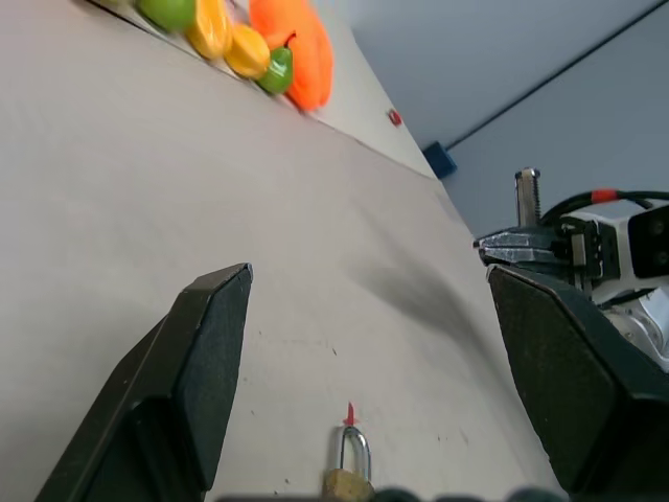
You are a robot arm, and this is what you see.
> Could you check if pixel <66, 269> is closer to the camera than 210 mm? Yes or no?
yes
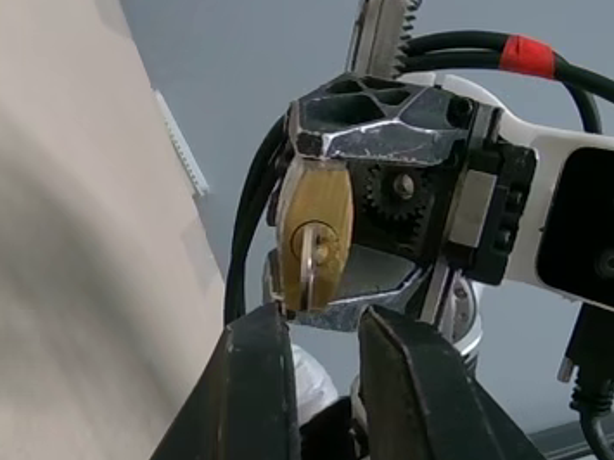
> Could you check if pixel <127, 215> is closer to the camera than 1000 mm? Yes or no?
yes
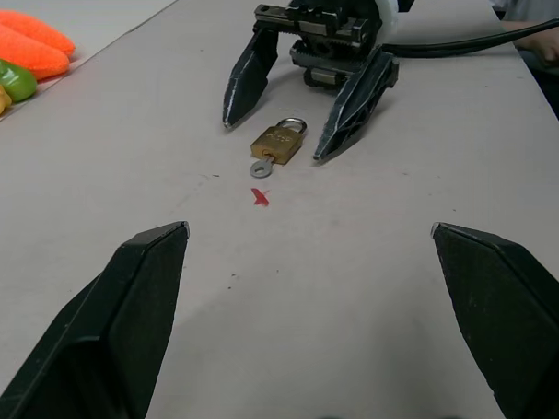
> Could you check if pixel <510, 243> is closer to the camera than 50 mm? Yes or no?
no
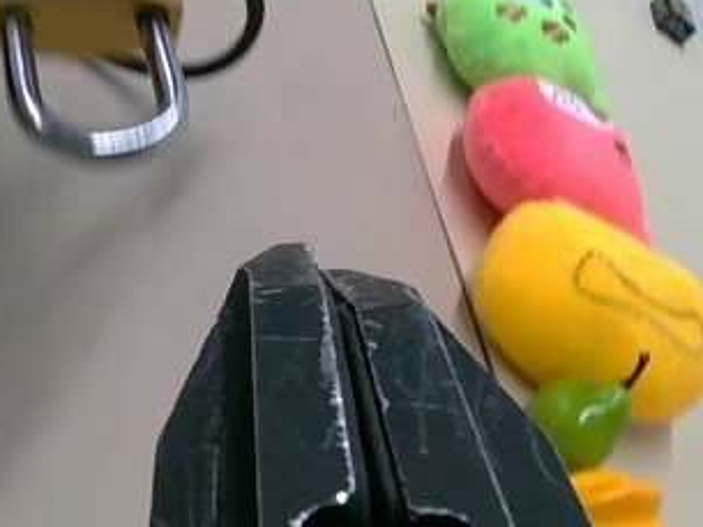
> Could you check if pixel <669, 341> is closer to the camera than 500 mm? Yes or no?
yes
